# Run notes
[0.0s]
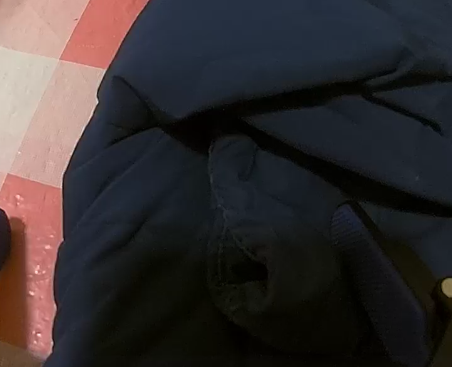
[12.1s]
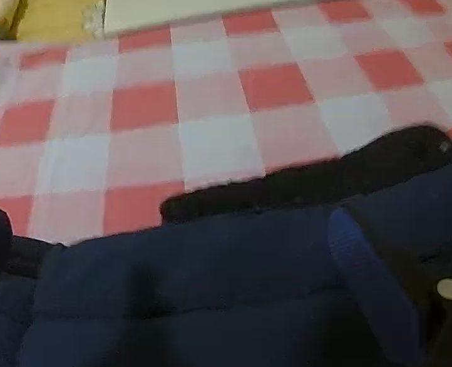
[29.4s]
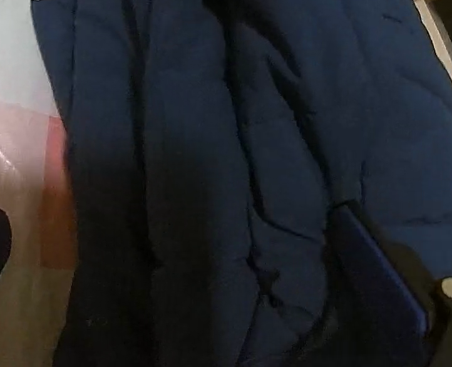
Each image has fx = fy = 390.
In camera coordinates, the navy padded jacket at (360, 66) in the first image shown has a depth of 107 mm.
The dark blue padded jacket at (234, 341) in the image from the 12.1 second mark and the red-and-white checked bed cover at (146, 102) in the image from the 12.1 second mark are 231 mm apart.
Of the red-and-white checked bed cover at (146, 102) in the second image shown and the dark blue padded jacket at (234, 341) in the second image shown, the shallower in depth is the dark blue padded jacket.
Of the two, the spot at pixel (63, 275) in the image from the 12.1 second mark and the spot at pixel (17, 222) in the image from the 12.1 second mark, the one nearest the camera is the spot at pixel (63, 275) in the image from the 12.1 second mark.
